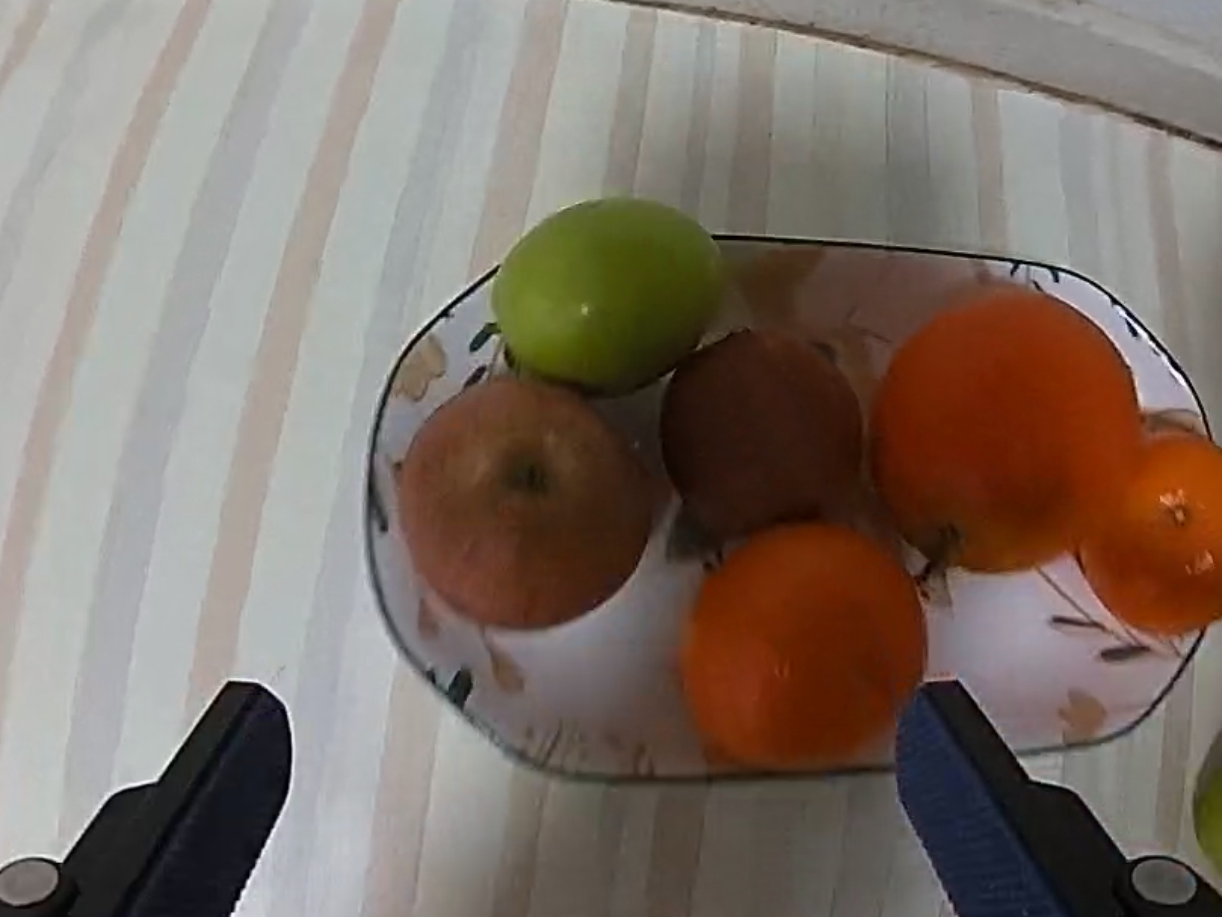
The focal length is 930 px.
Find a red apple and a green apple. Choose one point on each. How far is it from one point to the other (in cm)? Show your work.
Red apple: pixel (524, 503), depth: about 21.0 cm
Green apple: pixel (609, 290), depth: about 23.2 cm
Gap in the image plane: about 5.6 cm
Depth gap = 23.2 - 21.0 = 2.2 cm
Distance = sqrt(gap in the image plane^2 + depth gap^2) = sqrt(5.6^2 + 2.2^2) = 6.0 cm
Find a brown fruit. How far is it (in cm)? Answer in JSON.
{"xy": [762, 431], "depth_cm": 23.3}
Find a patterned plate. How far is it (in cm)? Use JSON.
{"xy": [1064, 700], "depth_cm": 25.7}
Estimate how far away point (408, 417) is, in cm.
26.0
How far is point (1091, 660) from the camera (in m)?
0.265
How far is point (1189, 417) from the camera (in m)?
0.273
